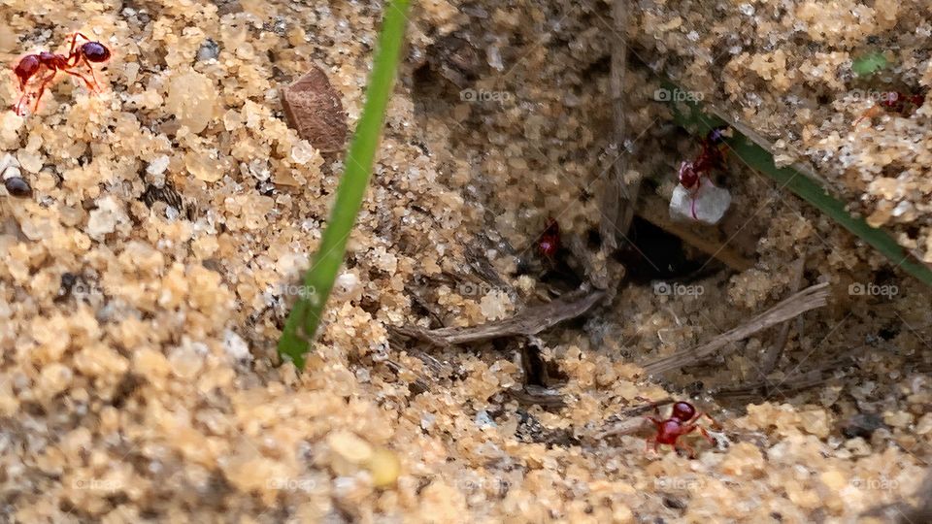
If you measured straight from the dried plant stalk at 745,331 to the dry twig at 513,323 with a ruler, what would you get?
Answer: I'd say 1.2 cm.
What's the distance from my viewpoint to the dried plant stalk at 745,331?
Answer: 5.8 cm, roughly.
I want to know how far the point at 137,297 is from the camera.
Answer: It's about 4.3 cm away.
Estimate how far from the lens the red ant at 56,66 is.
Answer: Maybe 4.8 cm.
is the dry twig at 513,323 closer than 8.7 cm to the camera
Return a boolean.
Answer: true
